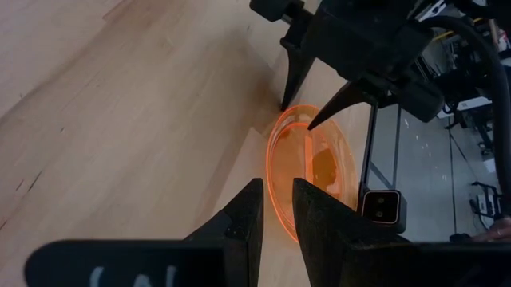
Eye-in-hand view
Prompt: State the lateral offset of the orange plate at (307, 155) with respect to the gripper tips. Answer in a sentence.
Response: For the fingers to line up with the orange plate at (307, 155), the hand should shift 4.7 cm to the right.

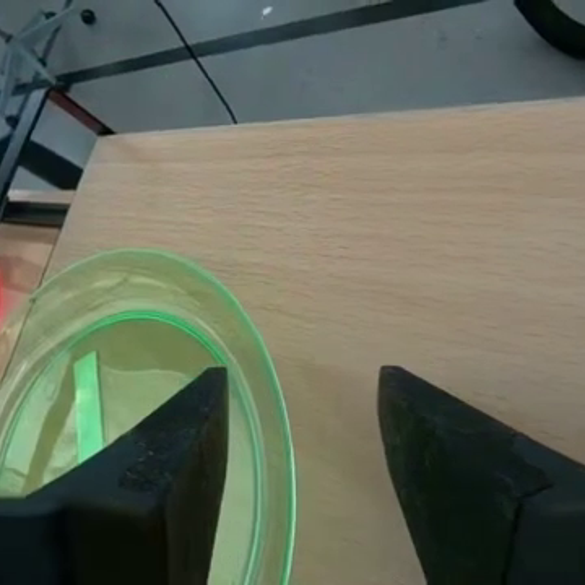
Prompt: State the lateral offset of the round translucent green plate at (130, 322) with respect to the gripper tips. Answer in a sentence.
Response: For the fingers to line up with the round translucent green plate at (130, 322), the hand should shift 5.5 cm to the left.

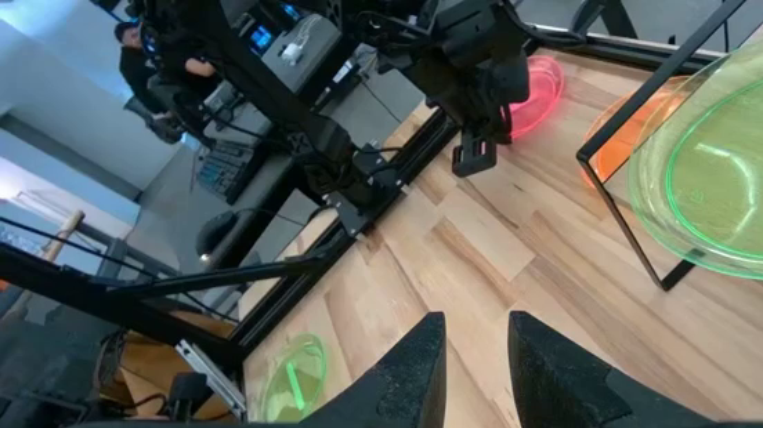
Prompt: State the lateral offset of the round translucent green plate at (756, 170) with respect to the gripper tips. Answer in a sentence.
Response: For the fingers to line up with the round translucent green plate at (756, 170), the hand should shift 15.1 cm to the right.

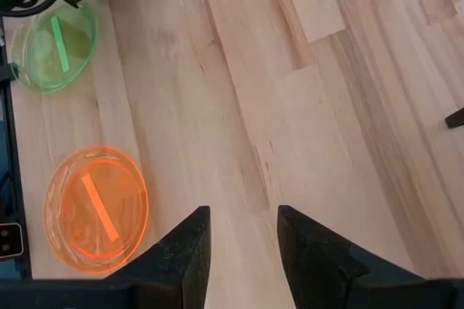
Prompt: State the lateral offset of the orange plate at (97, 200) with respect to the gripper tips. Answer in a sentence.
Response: For the fingers to line up with the orange plate at (97, 200), the hand should shift 16.9 cm to the left.

